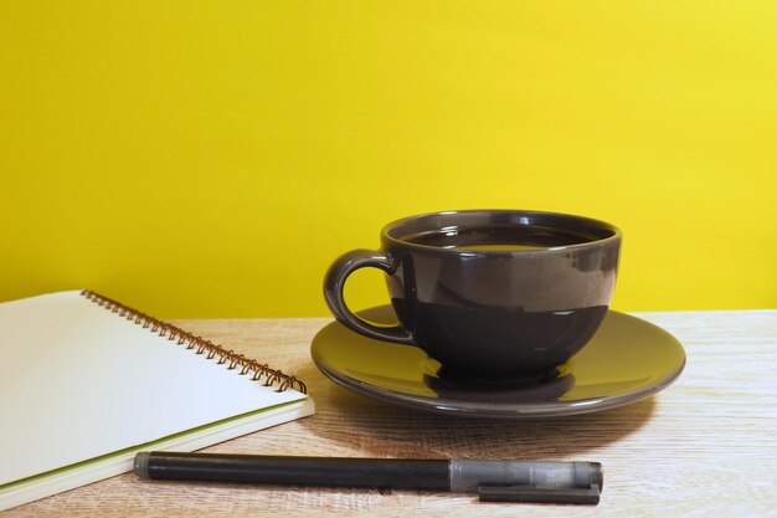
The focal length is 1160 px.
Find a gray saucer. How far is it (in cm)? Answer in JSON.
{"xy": [556, 391], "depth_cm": 41.4}
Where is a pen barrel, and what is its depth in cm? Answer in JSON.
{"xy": [294, 470], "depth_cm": 38.6}
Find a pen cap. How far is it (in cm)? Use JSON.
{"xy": [524, 475], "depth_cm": 38.0}
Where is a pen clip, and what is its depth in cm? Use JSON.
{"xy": [540, 495], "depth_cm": 37.6}
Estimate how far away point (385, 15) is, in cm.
58.0
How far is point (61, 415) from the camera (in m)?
0.42
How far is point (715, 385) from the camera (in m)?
0.47
